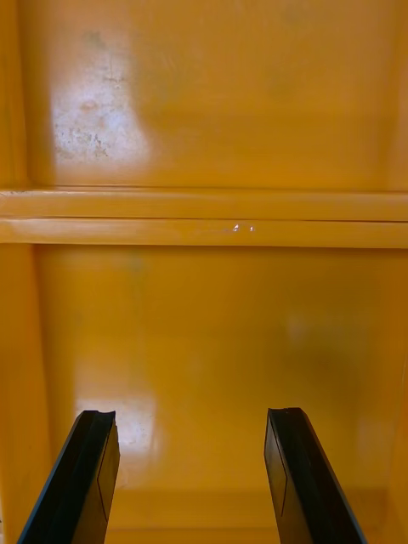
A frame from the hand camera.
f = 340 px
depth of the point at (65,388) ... 280 millimeters.
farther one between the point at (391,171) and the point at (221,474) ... The point at (221,474).
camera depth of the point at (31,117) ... 238 millimeters.
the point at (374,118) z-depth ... 241 millimeters.
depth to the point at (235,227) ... 190 millimeters.
